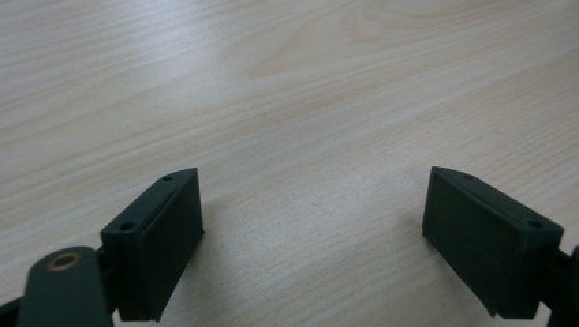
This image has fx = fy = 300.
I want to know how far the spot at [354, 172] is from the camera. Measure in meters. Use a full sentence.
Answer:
The scene depth at the spot at [354, 172] is 0.115 metres.
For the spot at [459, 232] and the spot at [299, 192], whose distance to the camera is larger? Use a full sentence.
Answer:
Between the spot at [459, 232] and the spot at [299, 192], the one lying at greater depth is the spot at [299, 192].
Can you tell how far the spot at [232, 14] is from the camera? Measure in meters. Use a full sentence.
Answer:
The distance between the lens and the spot at [232, 14] is 0.162 metres.
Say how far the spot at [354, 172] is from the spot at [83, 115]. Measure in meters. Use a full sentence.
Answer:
The spot at [83, 115] lies at a distance from the spot at [354, 172] of about 0.118 metres.
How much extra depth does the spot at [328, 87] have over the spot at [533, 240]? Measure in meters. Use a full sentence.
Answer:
The depth offset of the spot at [328, 87] relative to the spot at [533, 240] is 0.078 metres.
